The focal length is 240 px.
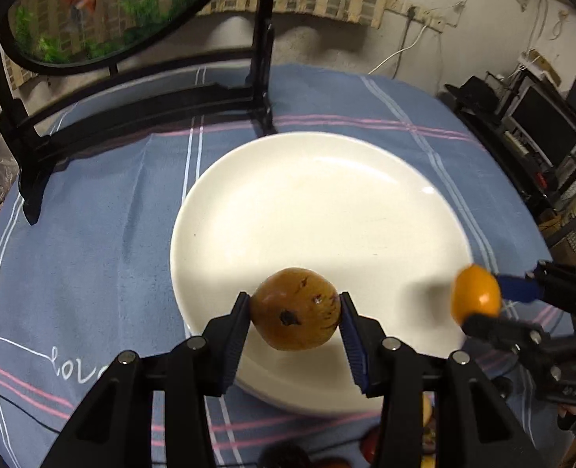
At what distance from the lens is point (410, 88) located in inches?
16.31

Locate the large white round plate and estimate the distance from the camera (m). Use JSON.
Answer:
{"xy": [317, 206], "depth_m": 0.221}

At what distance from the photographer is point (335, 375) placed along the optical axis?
14.3 cm

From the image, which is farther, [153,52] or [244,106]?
[153,52]

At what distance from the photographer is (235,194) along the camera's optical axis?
0.207 meters

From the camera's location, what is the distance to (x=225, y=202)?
0.201 m

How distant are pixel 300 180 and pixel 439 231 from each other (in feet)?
0.490

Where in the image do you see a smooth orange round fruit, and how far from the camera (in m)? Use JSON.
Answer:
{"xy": [476, 297], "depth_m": 0.106}

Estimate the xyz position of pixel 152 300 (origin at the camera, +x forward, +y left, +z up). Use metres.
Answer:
(0.162, 0.105, -0.052)

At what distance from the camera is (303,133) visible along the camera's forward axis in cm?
23.9

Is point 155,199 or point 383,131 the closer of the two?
point 155,199

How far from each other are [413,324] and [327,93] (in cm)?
34.8

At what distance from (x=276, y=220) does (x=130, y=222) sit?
5.45 inches

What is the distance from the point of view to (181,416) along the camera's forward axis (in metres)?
0.042

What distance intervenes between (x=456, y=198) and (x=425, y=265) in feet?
0.401

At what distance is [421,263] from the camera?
0.201 m

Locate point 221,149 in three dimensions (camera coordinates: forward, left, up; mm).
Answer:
(263, 78, 98)

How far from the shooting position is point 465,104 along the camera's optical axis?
0.738 metres

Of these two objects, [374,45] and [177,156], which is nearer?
[177,156]
